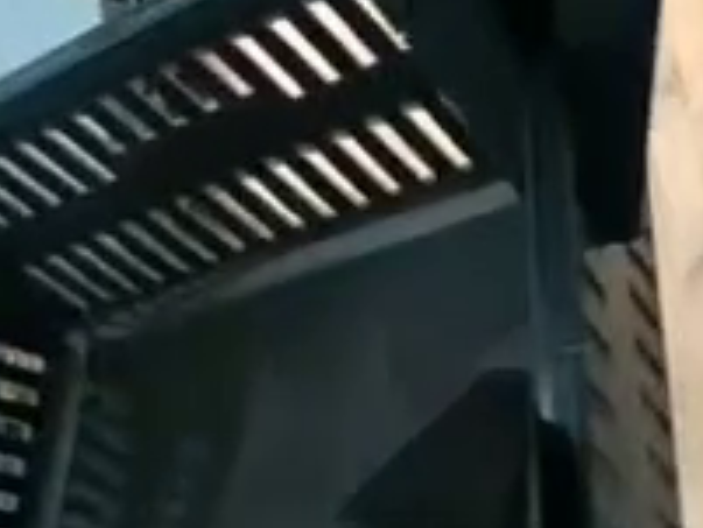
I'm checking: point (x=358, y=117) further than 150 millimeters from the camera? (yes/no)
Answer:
Yes
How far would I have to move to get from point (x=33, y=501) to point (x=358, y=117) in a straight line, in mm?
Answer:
About 111 millimeters.
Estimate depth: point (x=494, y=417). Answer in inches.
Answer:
That's 3.7 inches.
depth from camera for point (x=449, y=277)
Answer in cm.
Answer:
Around 19.0 centimeters.
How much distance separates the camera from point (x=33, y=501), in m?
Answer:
About 0.243 meters.
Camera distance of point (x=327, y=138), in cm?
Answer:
19.5 centimeters or so.
